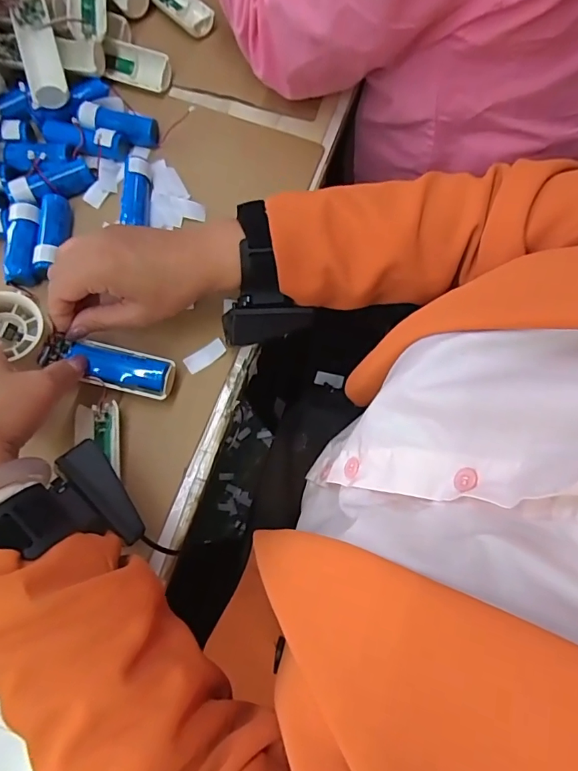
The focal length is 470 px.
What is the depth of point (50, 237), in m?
0.391
